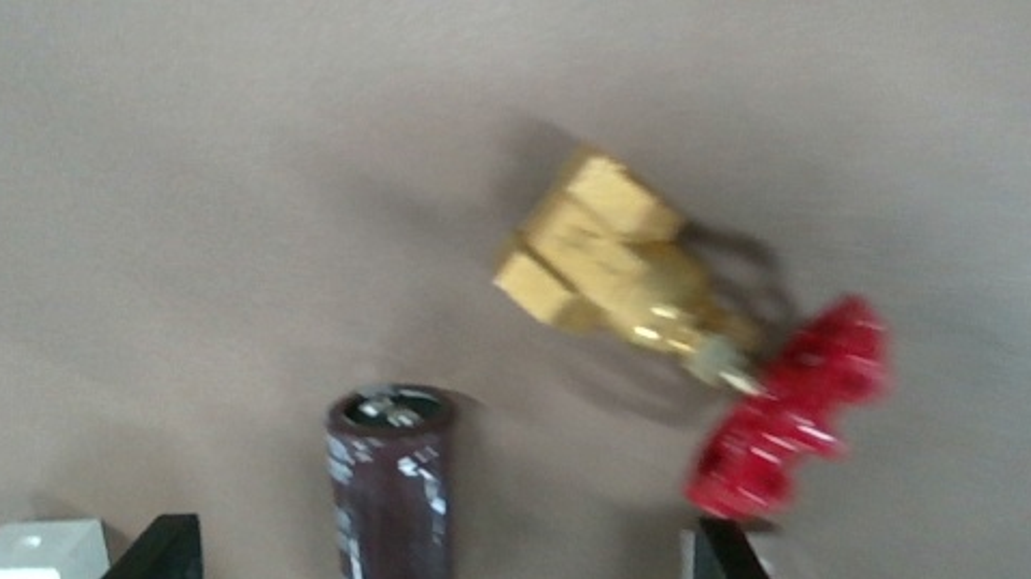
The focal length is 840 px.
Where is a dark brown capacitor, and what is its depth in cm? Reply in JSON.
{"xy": [390, 431], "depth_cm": 18.1}
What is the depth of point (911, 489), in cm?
19.6
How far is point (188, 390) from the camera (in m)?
0.207
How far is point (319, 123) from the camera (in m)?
0.189
